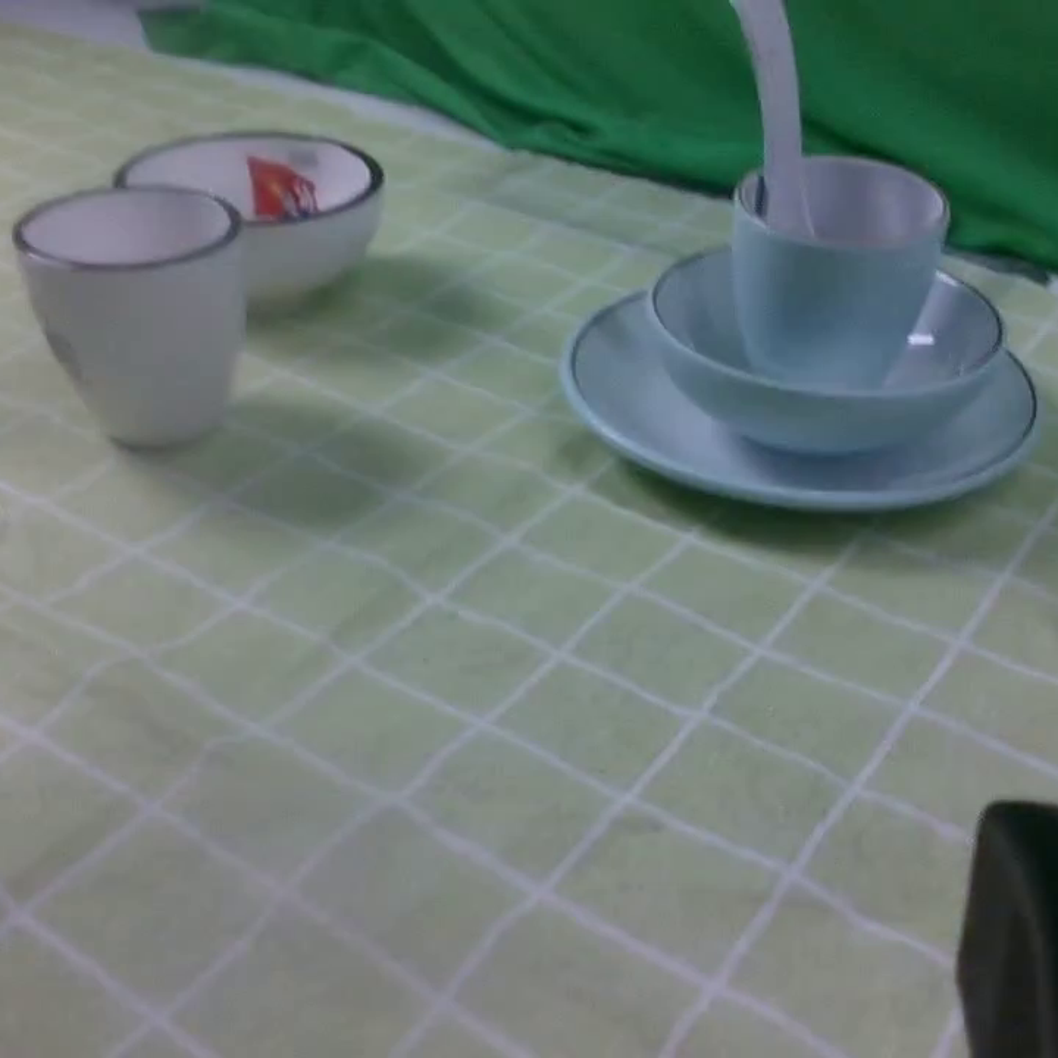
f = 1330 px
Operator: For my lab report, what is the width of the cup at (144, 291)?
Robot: 6.9 centimeters
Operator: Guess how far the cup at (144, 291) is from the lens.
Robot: 44.2 centimeters
